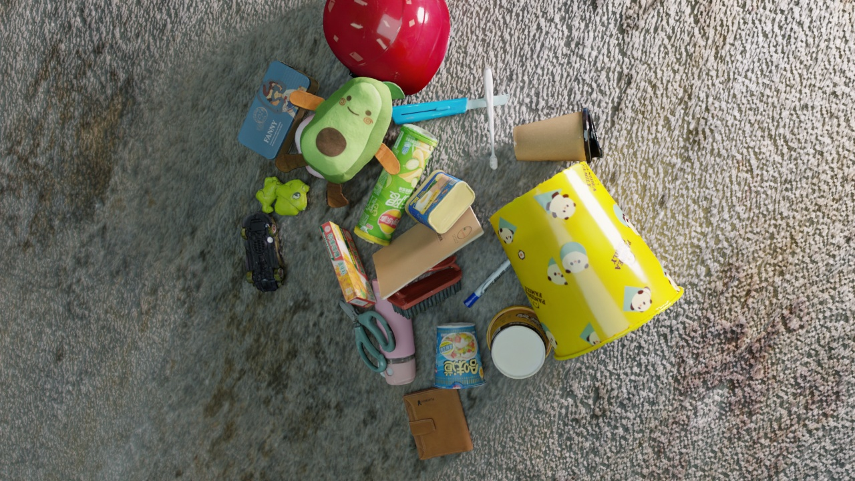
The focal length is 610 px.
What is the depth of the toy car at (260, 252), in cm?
118.4
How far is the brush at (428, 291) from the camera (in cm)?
109.5
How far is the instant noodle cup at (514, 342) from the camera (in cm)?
107.7
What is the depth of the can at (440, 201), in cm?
107.5
